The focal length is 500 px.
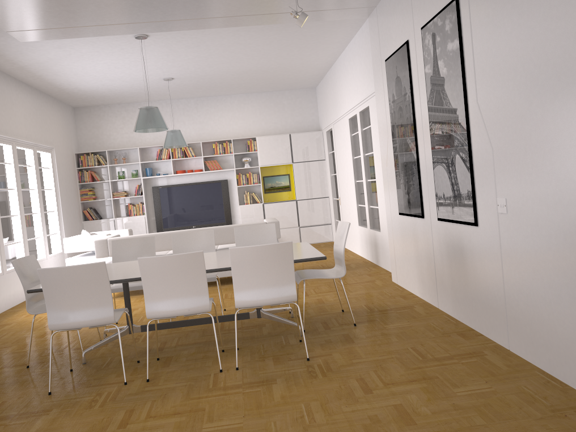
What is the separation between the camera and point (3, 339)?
5.40 meters

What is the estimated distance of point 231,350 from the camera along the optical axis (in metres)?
4.27

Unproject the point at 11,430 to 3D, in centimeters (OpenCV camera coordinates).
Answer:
(-171, 133, 313)

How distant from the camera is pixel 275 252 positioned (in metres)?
3.73

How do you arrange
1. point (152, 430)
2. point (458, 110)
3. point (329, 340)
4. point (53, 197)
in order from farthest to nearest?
point (53, 197) → point (329, 340) → point (458, 110) → point (152, 430)

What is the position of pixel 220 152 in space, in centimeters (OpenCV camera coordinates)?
(-147, -138, 1096)

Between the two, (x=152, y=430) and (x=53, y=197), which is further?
(x=53, y=197)

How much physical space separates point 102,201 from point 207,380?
27.2ft

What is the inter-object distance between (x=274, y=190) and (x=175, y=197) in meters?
2.20

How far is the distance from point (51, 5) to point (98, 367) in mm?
3469

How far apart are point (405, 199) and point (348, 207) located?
3.83m

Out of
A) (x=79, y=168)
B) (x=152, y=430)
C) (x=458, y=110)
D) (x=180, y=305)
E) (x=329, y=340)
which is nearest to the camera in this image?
(x=152, y=430)

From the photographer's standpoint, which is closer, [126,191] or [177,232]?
[177,232]

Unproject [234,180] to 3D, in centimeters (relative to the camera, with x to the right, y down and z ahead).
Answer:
(-119, -80, 1126)

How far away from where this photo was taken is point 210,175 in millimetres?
11206

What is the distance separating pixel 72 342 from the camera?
5.02 meters

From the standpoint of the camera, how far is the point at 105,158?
10972 mm

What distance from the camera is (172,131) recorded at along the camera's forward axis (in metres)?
9.07

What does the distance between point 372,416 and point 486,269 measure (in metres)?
1.62

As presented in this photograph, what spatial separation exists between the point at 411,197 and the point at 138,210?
283 inches

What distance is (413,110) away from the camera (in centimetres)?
499

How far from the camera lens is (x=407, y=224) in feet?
18.3

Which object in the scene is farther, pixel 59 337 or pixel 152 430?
pixel 59 337
